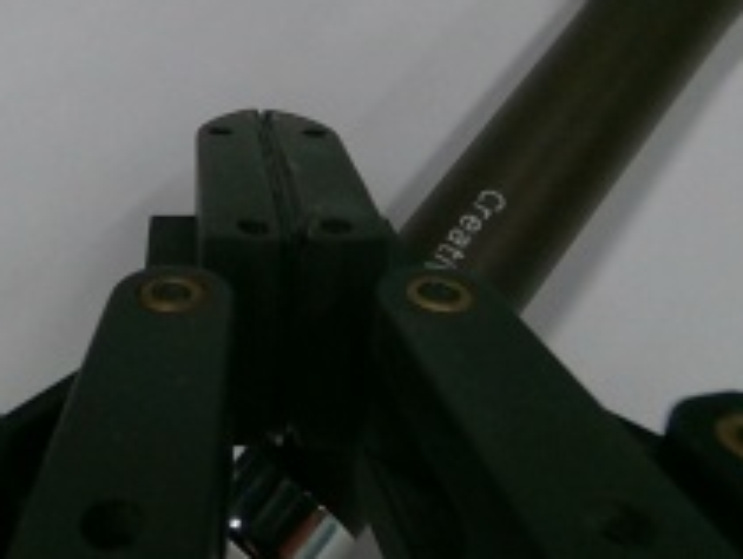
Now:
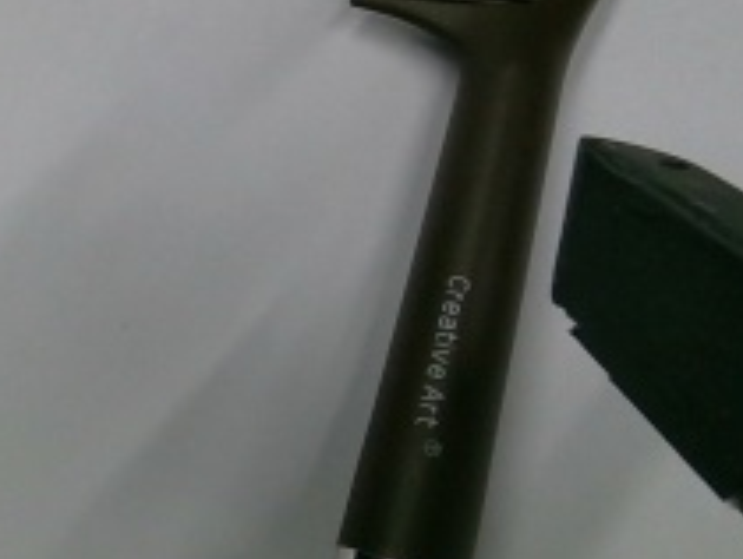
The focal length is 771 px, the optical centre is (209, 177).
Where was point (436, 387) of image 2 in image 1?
moved
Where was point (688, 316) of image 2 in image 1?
on the gripper
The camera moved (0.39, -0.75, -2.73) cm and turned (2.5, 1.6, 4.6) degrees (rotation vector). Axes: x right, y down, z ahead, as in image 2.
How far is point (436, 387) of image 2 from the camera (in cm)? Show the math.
Same point in image 1: it moved, so can't triangulate
Depth ≈ 11.4 cm
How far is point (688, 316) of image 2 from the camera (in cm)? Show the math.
Same point in image 1: it moves with the camera, so can't triangulate
Depth ≈ 7.8 cm
